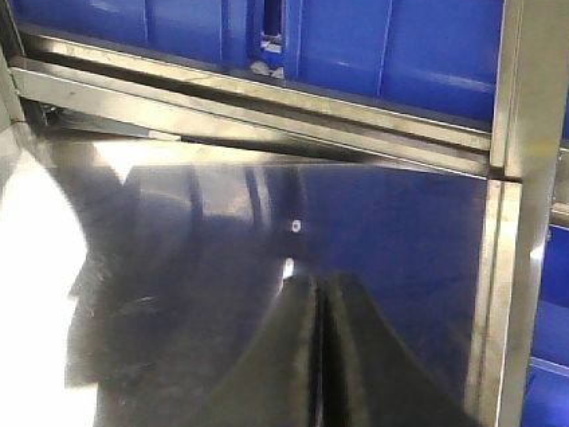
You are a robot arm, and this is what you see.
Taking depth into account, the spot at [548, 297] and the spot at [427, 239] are 837 mm apart.
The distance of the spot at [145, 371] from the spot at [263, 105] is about 364 mm.
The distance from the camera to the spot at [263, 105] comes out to 765 mm.
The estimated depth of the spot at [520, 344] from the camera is 741 mm.
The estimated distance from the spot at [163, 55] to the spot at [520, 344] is 528 mm.
